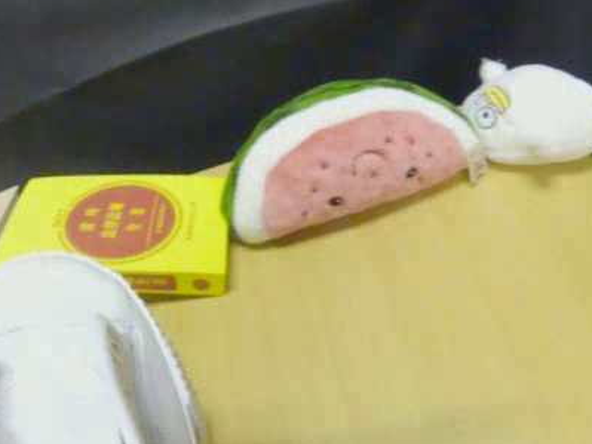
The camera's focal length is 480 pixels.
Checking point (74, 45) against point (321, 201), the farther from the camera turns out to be point (74, 45).
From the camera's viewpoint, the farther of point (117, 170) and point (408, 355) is point (117, 170).
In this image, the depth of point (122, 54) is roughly 0.668 metres.
